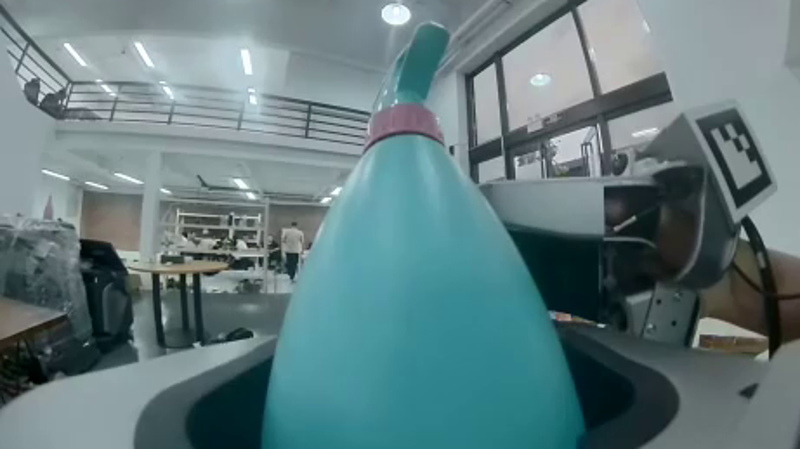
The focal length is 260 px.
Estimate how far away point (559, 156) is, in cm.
285.9
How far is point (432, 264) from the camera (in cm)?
5.8
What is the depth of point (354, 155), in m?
4.515
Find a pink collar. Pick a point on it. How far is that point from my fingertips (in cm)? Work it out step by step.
Where the fingertips would meet: at (437, 326), depth ~ 11.0 cm
Pink collar: at (405, 123), depth ~ 9.6 cm
Forward = object depth - fingertip depth = 9.6 - 11.0 = -1.4 cm
Right of the fingertips ~ -1.3 cm
Down from the fingertips ~ -8.4 cm
Distance = sqrt(forward**2 + right**2 + down**2) = sqrt((-1.4)**2 + (-1.3)**2 + (-8.4)**2) = 8.6 cm
